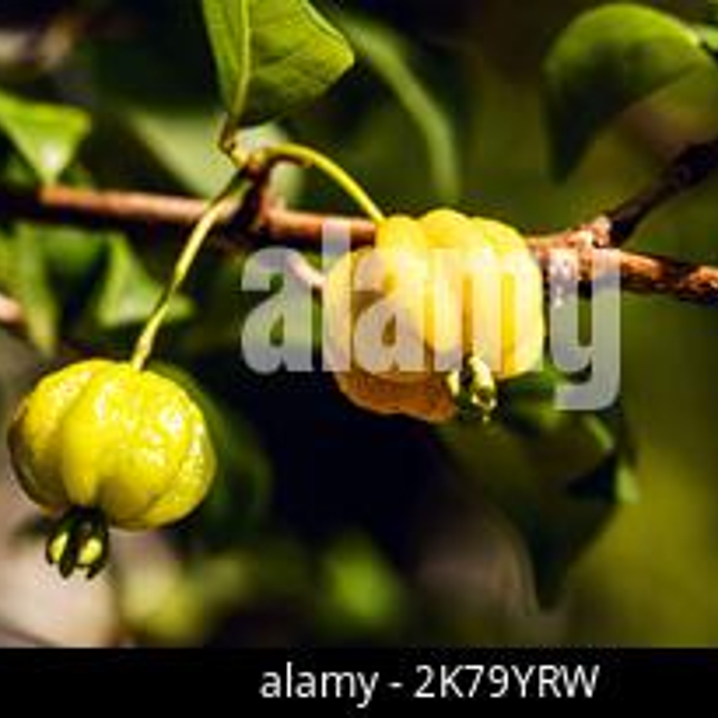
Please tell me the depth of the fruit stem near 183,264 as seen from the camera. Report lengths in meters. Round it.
0.32
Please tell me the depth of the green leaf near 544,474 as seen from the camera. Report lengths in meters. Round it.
0.36
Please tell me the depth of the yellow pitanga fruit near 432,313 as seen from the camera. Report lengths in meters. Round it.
0.30
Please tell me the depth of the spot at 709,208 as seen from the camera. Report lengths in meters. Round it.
0.46
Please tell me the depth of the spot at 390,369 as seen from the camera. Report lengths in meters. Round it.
0.30
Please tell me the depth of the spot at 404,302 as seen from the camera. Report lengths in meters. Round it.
0.30
